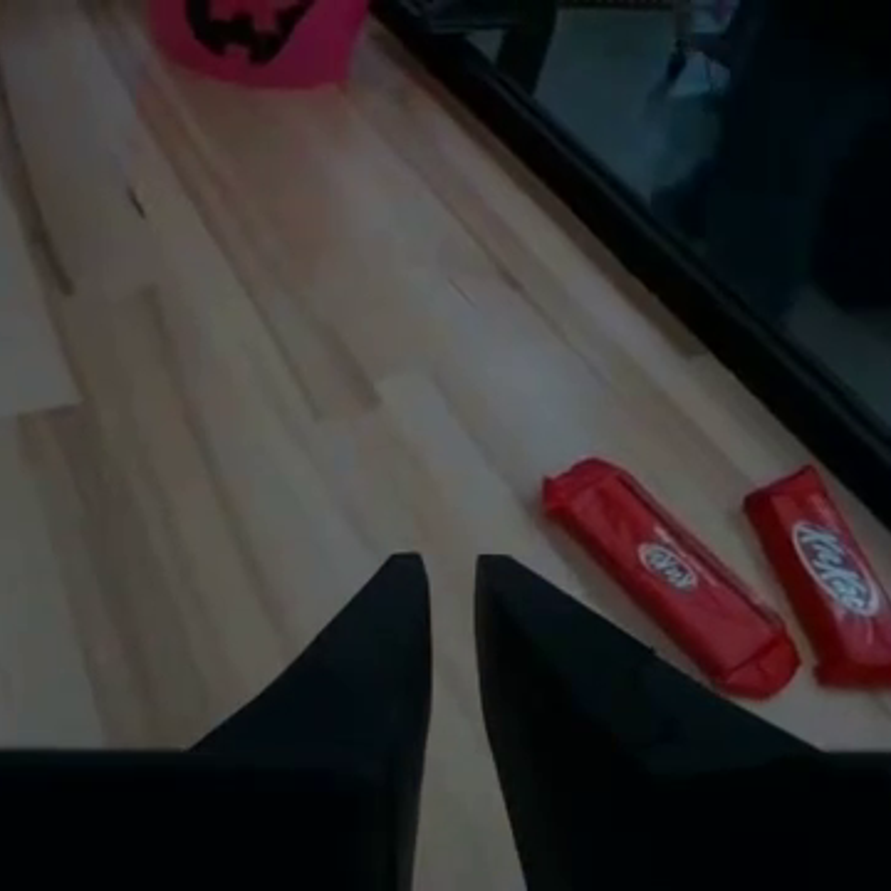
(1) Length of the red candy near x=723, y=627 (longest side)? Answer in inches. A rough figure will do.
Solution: 4 in
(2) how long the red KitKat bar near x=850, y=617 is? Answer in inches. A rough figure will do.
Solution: 3 in
